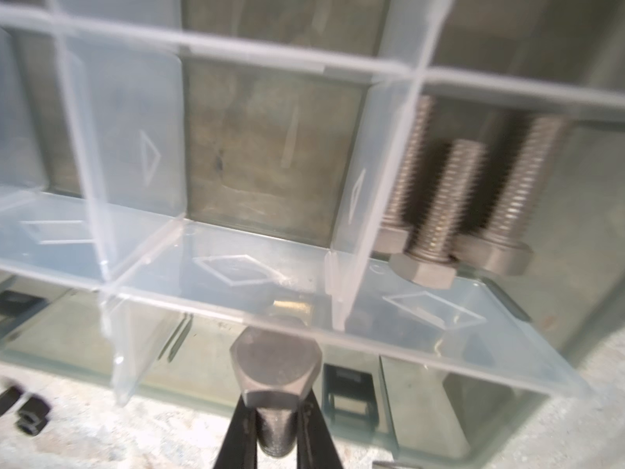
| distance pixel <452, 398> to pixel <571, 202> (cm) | 10 |
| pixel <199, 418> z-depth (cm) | 19 |
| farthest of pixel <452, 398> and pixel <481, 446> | pixel <452, 398> |
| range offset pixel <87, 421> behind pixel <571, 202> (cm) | 8 |
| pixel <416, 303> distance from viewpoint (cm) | 10 |
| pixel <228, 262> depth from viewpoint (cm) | 10 |
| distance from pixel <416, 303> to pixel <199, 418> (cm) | 19 |
